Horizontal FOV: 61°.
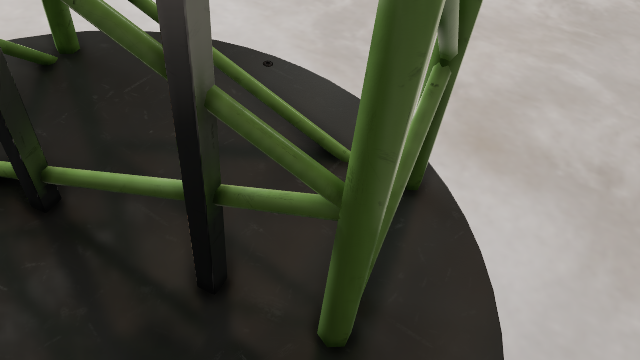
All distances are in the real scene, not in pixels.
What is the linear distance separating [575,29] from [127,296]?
1.023 metres

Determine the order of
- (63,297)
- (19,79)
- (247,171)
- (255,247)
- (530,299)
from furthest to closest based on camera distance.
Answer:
(530,299)
(19,79)
(247,171)
(255,247)
(63,297)

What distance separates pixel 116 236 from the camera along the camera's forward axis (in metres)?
0.322

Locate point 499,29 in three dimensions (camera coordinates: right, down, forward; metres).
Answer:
(0.338, -0.284, 1.021)

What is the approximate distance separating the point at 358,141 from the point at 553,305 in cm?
53.1

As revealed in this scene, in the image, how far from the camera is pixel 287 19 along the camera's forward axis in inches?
38.53

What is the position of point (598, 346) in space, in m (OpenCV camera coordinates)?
(0.304, 0.182, 0.592)

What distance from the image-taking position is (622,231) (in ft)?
2.323

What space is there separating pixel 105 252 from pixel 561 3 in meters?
1.088

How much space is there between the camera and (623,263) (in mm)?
673

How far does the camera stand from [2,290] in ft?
0.959

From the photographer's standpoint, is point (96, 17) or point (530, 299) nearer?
point (96, 17)

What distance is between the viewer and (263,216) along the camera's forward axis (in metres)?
0.342

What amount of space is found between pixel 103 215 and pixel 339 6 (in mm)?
795

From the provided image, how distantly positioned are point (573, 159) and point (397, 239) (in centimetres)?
56.1

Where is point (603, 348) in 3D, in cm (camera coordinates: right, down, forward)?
(30.9, 18.4, 59.1)

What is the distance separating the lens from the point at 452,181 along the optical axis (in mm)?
741

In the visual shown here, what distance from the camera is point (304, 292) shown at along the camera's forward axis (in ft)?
1.011

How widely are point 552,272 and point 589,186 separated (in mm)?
176

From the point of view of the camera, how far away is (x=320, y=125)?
0.405m

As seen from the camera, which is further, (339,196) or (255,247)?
(255,247)

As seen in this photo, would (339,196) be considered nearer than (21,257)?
Yes

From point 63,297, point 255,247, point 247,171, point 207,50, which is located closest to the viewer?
point 207,50
